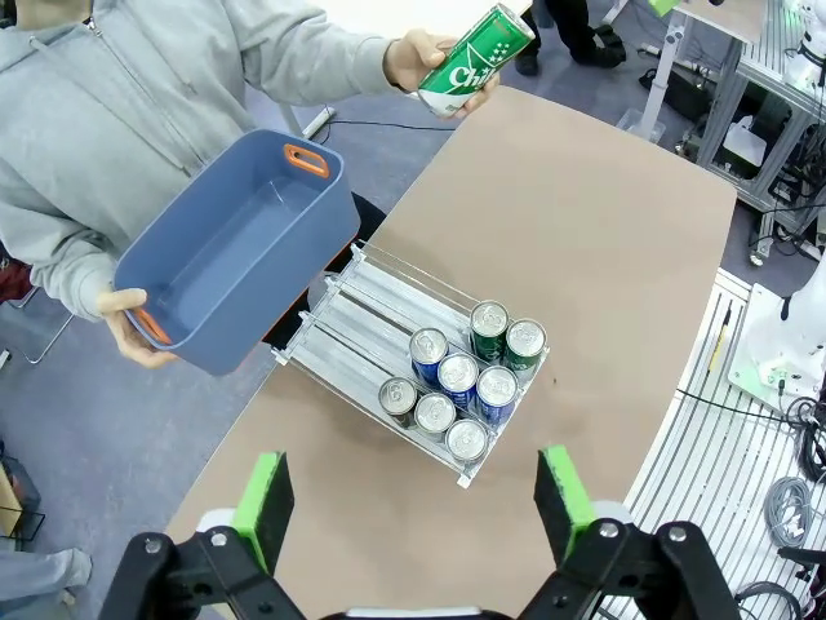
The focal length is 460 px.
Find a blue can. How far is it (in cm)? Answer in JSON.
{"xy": [457, 368], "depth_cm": 57.8}
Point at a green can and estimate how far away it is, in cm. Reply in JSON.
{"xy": [525, 339], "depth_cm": 58.2}
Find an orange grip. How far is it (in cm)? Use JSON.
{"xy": [302, 158], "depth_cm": 60.1}
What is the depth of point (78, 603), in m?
1.365
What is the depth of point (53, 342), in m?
1.935
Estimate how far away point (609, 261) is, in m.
0.765
